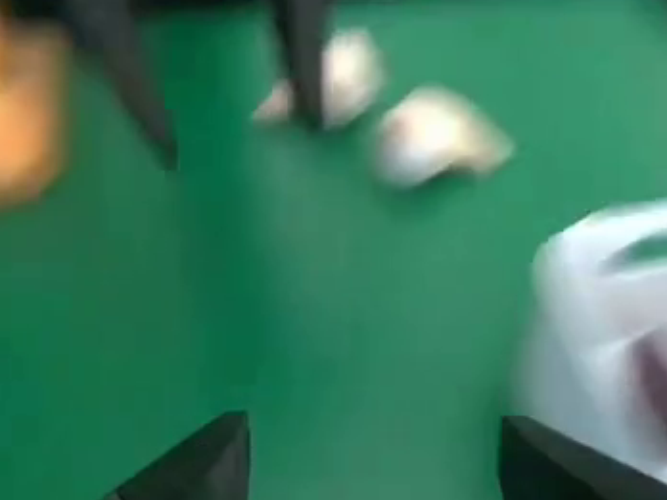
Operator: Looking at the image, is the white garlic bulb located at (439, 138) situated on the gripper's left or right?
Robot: right
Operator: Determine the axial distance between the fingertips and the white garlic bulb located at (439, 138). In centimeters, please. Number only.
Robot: 24.3
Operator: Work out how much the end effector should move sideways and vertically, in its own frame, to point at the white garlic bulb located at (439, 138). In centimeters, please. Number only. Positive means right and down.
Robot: 5.2, -3.8
